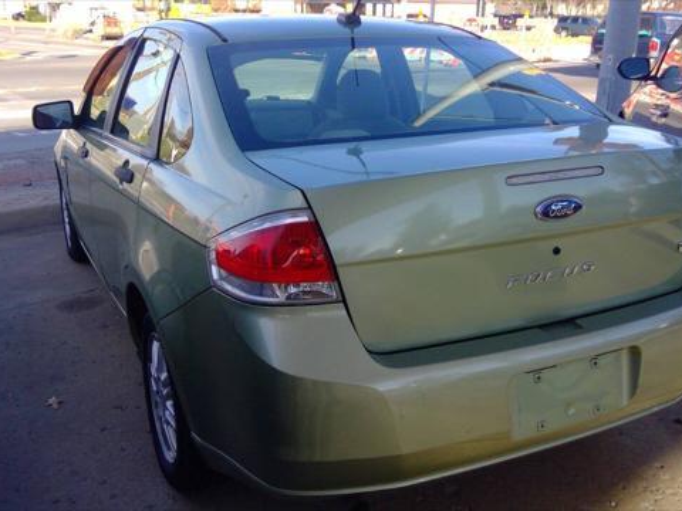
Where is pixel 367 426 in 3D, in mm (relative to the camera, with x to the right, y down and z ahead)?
(69, 450, 2162)

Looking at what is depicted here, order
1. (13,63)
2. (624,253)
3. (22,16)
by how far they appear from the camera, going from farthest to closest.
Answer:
(22,16)
(13,63)
(624,253)

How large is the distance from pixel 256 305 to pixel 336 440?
415 mm

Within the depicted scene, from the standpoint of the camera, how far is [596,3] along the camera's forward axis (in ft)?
256

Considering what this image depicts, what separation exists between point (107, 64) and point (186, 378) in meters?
2.51

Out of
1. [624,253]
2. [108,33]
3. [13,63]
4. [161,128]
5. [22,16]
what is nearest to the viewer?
[624,253]

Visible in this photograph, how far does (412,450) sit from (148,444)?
5.09 feet

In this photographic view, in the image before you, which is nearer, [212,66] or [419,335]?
[419,335]

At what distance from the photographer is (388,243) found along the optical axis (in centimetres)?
222

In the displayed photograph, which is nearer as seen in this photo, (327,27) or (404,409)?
(404,409)

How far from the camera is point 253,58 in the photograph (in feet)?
10.3

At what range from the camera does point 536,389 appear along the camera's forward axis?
2.34 metres

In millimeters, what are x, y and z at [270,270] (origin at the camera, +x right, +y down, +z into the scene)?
(-188, 40, 2203)

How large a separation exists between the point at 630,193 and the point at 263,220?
1128mm

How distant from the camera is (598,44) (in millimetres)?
27894

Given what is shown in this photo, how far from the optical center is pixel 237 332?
2223 mm

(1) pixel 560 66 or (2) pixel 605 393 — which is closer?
(2) pixel 605 393

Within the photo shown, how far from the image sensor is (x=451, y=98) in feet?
10.5

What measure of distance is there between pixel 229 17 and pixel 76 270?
104 inches

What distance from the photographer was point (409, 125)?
116 inches

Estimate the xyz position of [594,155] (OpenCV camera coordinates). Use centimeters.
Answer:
(77, -30, 250)

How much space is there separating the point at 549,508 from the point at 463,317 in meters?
0.99

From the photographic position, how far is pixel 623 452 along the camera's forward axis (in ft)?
10.7
